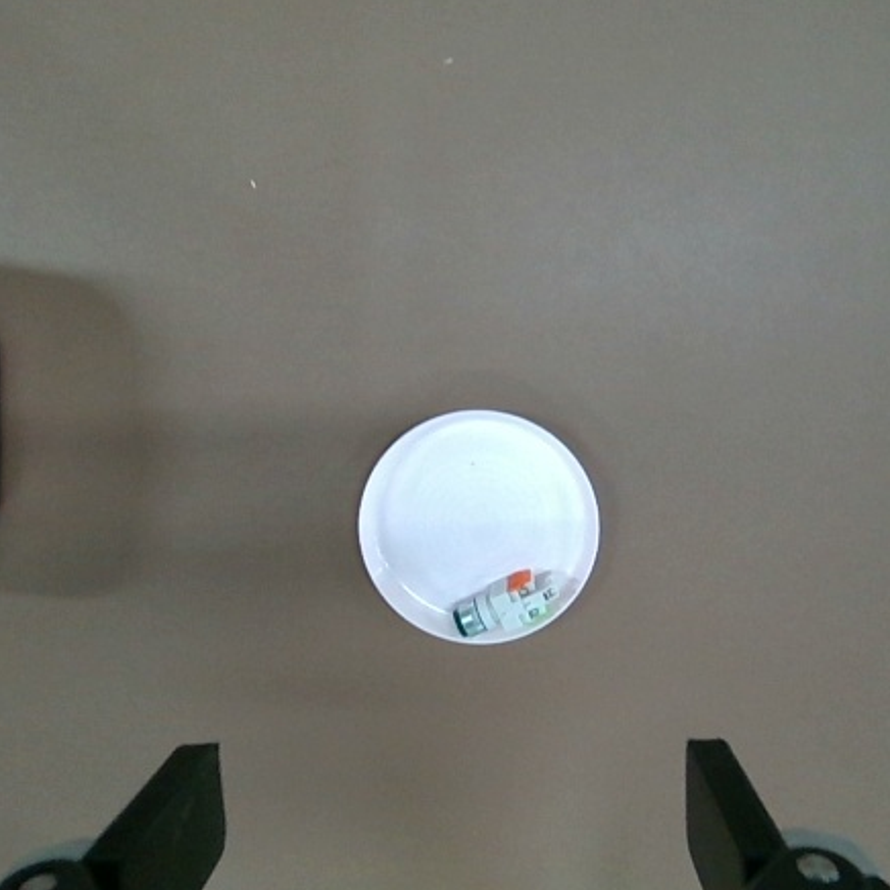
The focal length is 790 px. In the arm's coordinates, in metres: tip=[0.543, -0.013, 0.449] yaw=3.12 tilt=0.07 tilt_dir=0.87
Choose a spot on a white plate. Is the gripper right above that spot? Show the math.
White plate: pixel (476, 497)
Where the gripper would land: (512, 448)
Gap right in the image ~ -0.028 m
Gap up in the image ~ -0.039 m
Image right, in the arm's axes = (cos(yaw), sin(yaw)) = (cos(3.12), sin(3.12)) = (-1.000, 0.022)
Image up, in the arm's axes = (-sin(yaw), cos(yaw)) = (-0.022, -1.000)
Move = gap right * image right + gap up * image up = -0.028 * (-1.000, 0.022) + (-0.039) * (-0.022, -1.000) = (0.029, 0.038) m
Goal = tip + move = (0.543, -0.013) + (0.029, 0.038) = (0.572, 0.025) m
Length of the move = sqrt(0.029**2 + 0.038**2) = 0.048 m
Lined up (within 0.02 m)? 0.048 >= 0.02, so no
